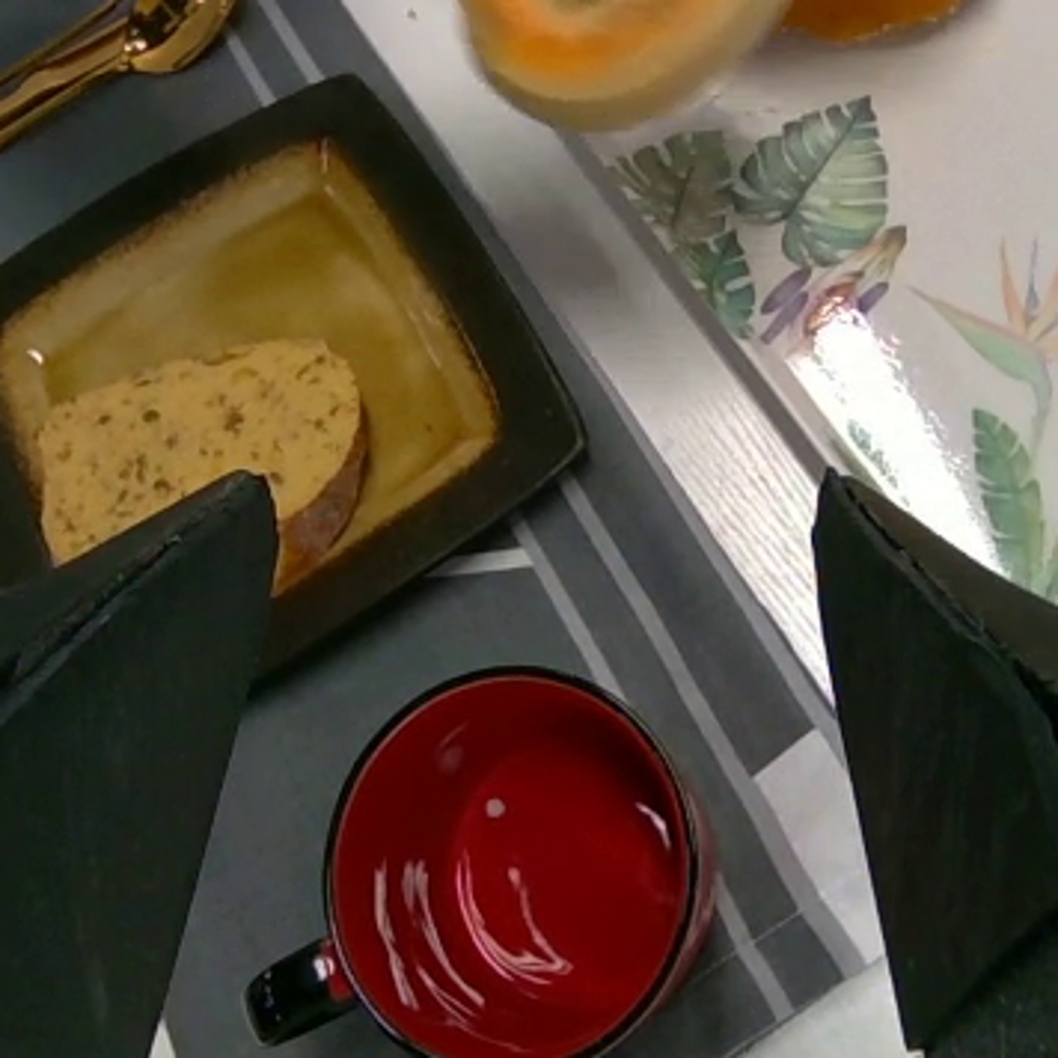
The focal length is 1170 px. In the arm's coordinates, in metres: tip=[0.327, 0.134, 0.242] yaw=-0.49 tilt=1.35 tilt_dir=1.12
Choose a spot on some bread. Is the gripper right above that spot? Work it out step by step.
Bread: pixel (271, 408)
Going straight down, the gripper lands at: (690, 752)
Error right in the image ~ -0.133 m
Error up in the image ~ 0.109 m
Image right, in the arm's axes = (cos(yaw), sin(yaw)) = (cos(-0.49), sin(-0.49)) = (0.882, -0.471)
Image up, in the arm's axes = (-sin(yaw), cos(yaw)) = (0.471, 0.882)
Move = error right * image right + error up * image up = -0.133 * (0.882, -0.471) + 0.109 * (0.471, 0.882) = (-0.066, 0.159) m
New position = tip + move = (0.327, 0.134) + (-0.066, 0.159) = (0.261, 0.293) m
Length of the move = sqrt((-0.066)**2 + 0.159**2) = 0.172 m
Lined up (within 0.02 m)? 0.172 >= 0.02, so no
